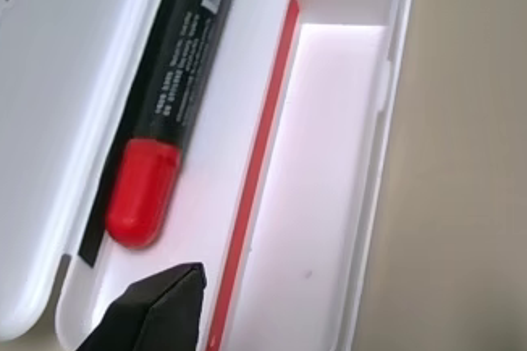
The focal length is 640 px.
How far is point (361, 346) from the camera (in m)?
0.186
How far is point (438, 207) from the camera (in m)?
0.198
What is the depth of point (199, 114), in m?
0.220
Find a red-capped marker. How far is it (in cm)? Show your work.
Location: (152, 154)
Edge pixels: (152, 79), (200, 93)
Size in the image = sqrt((200 - 152)**2 + (93 - 79)**2) = 50 px
Physical size ~ 1.6 cm
Depth = focal length * physical size / size in the image = 640 * 1.6 / 50 = 20.5 cm
